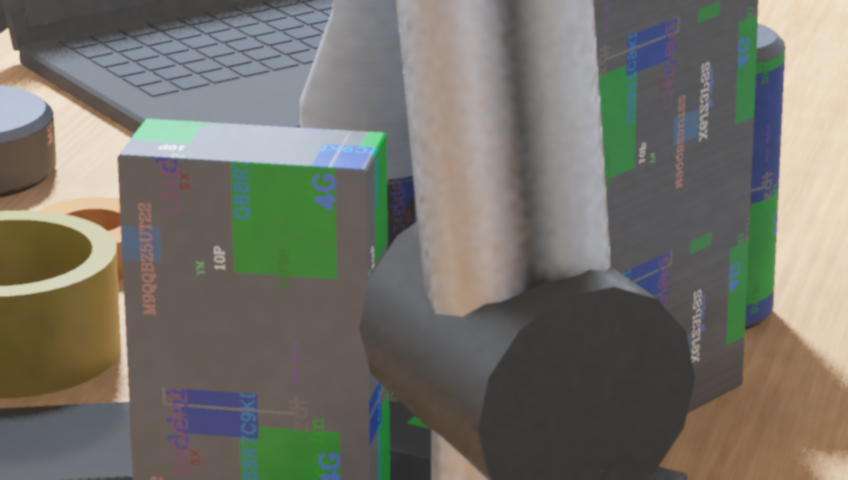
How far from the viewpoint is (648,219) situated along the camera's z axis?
3.783 ft

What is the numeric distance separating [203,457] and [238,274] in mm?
76

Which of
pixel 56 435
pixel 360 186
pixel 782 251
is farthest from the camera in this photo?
pixel 782 251

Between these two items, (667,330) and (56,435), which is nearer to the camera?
(667,330)

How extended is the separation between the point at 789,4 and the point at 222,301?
77.8 cm

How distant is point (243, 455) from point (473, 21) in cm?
32.0

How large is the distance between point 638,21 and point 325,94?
5.12 inches

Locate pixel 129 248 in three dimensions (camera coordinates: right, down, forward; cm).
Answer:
(-10.5, 0.3, 102.5)

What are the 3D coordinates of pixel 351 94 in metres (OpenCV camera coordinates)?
(-0.029, -0.058, 1.141)

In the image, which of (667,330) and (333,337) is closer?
(667,330)

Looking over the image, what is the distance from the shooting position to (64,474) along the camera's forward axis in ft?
3.759

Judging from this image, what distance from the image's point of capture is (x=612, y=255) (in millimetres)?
1141

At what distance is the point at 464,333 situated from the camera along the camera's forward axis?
31.89 inches

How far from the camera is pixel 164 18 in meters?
1.671

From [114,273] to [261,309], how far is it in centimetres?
24.1

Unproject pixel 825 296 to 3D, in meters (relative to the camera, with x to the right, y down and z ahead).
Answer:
(0.186, 0.026, 1.326)

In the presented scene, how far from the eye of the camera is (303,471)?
1.047m

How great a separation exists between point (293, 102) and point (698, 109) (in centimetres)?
42.0

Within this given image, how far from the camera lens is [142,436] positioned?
3.457 feet

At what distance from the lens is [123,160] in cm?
101.2

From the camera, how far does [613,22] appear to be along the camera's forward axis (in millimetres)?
1102

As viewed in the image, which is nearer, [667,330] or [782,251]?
[667,330]

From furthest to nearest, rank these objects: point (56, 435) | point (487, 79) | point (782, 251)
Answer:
point (782, 251) → point (56, 435) → point (487, 79)
